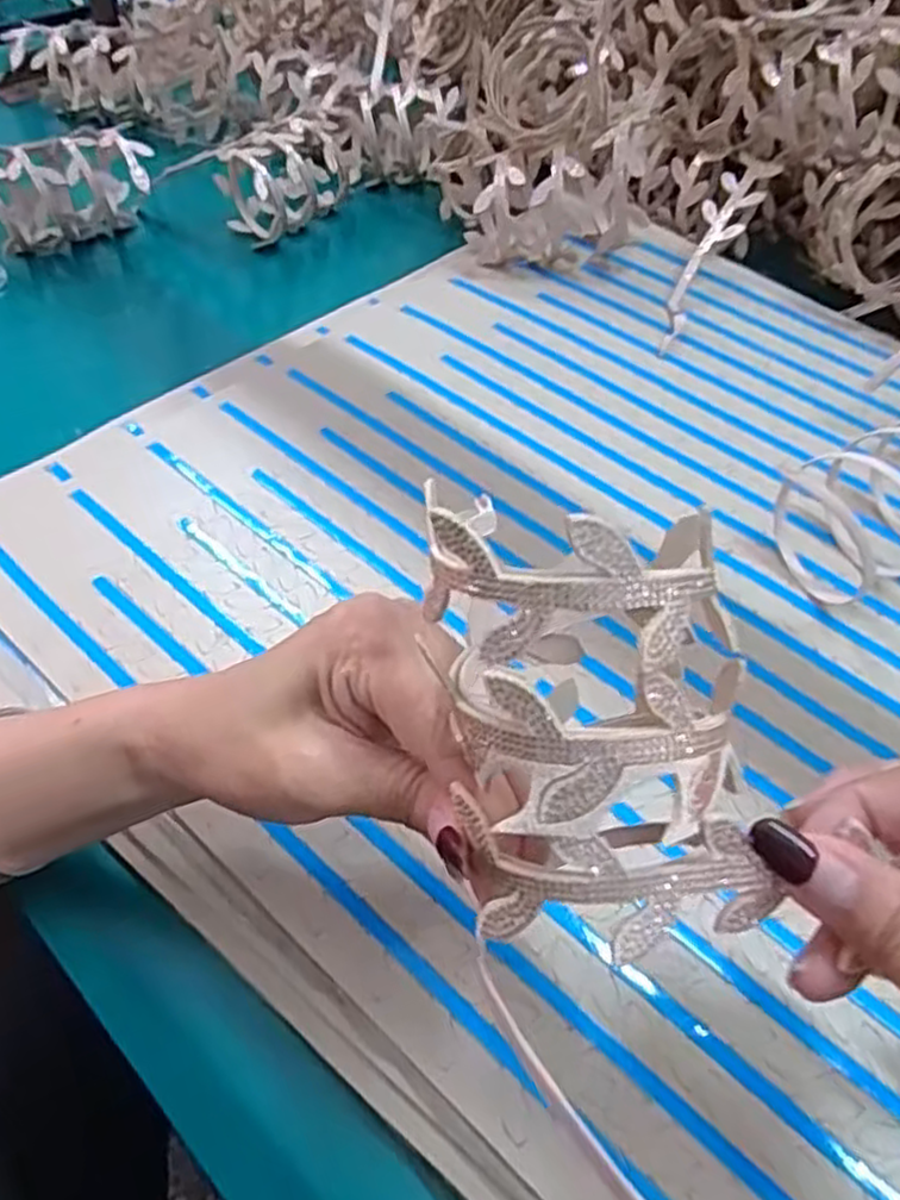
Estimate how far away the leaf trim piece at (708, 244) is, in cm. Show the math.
Edge pixels: (761, 192), (659, 352)
Physical size ≈ 11.9 cm
Size in pixels = √((761 - 659)² + (352 - 192)²) = 190 px
Focal length ≈ 850 px
Depth = focal length × physical size / size in pixels = 850 × 11.9 / 190 = 53.2 cm
